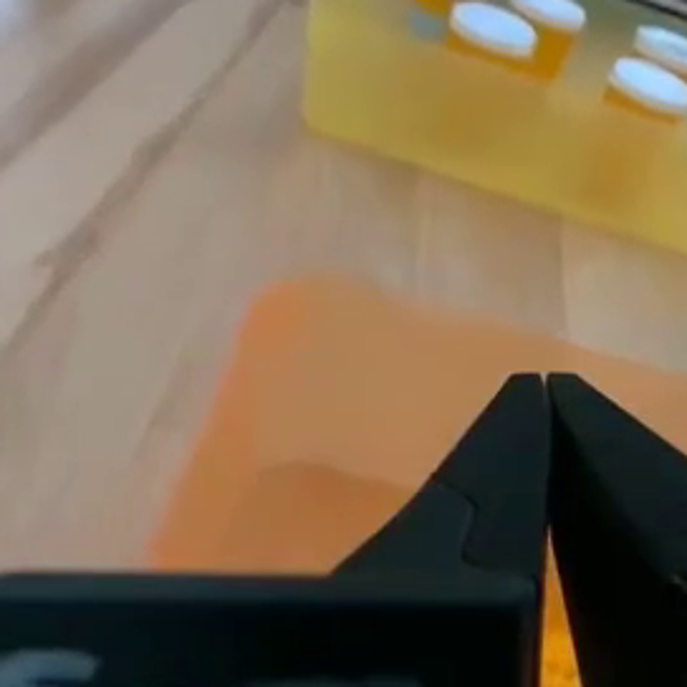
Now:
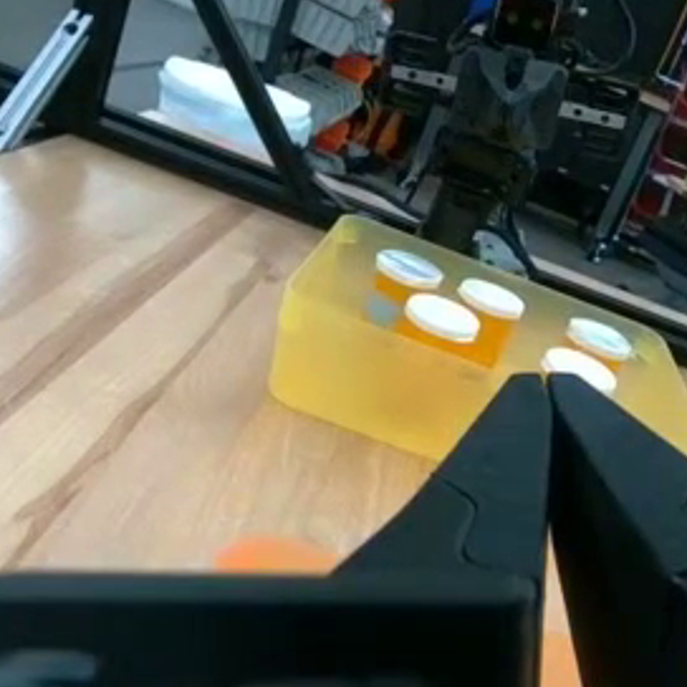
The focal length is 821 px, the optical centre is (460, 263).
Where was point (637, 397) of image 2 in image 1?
out of view
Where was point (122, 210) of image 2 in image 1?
out of view
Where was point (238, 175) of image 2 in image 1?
out of view
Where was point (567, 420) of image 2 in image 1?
on the gripper
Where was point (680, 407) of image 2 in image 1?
out of view
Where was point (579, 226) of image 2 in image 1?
out of view
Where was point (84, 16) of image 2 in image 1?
out of view
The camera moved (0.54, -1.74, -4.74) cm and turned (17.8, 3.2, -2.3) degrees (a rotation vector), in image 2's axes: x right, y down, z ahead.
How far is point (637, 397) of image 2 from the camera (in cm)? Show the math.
Match in image 1: out of view, so can't triangulate
Depth by eye ≈ 53.2 cm
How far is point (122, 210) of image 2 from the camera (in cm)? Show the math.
Match in image 1: out of view, so can't triangulate
Depth by eye ≈ 62.4 cm
